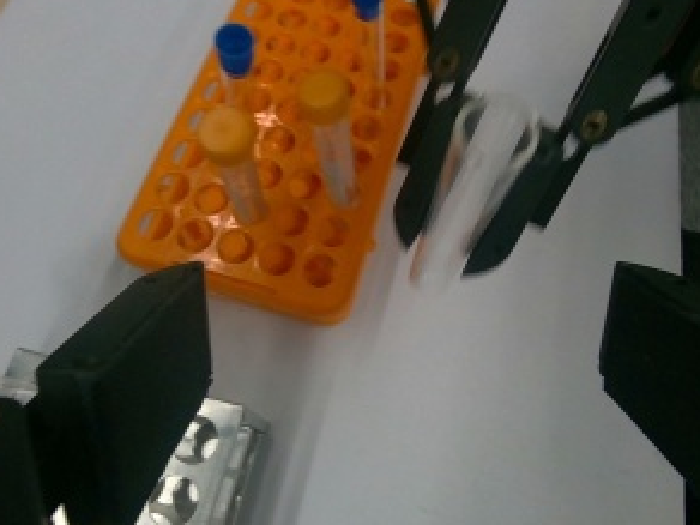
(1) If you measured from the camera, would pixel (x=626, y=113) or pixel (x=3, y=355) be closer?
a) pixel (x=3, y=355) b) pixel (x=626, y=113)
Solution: b
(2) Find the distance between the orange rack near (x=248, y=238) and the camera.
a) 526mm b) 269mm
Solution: b
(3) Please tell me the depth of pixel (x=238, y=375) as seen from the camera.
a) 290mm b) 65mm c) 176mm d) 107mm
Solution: a
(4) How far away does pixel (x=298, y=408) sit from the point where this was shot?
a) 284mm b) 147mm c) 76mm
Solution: a
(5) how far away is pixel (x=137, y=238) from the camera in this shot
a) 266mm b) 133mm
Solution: a
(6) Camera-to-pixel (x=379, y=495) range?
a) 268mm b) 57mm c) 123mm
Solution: a
